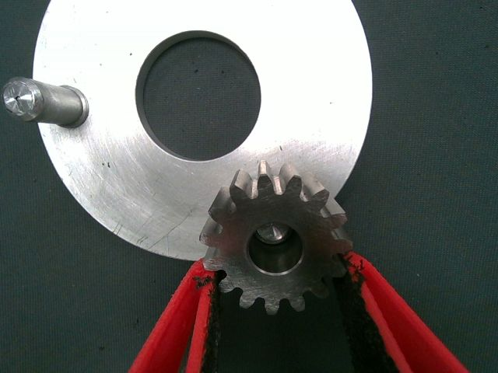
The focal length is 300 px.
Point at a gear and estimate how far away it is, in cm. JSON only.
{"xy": [272, 233], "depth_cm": 8.9}
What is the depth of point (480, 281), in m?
0.14
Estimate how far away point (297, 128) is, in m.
0.12
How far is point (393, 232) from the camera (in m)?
0.14
